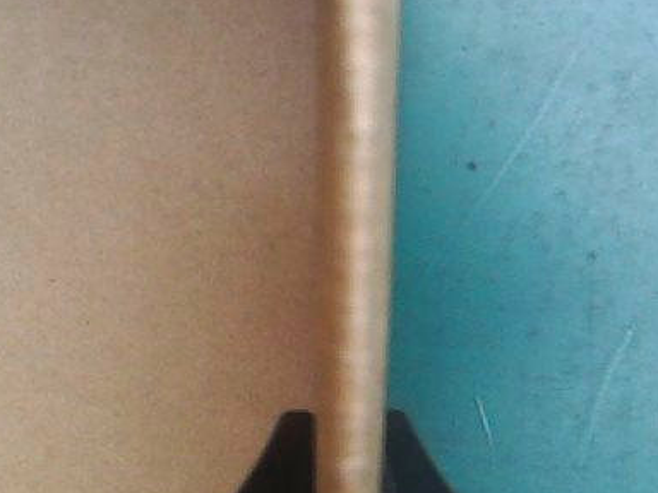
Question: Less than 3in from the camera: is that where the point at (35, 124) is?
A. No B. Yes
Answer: A

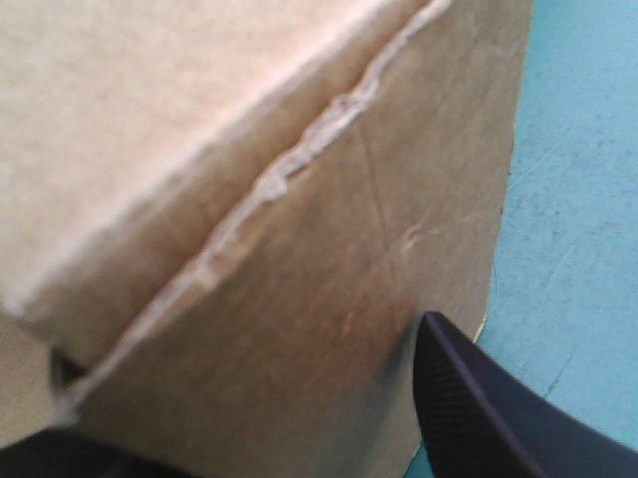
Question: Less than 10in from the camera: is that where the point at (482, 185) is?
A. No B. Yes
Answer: B

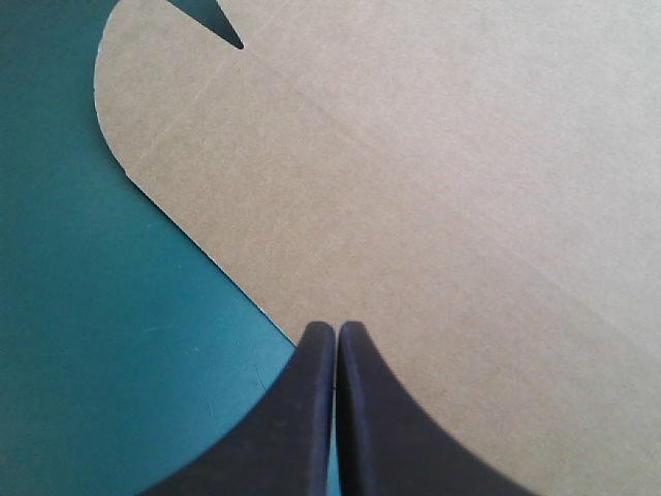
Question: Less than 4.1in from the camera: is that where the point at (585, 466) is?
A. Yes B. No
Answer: B

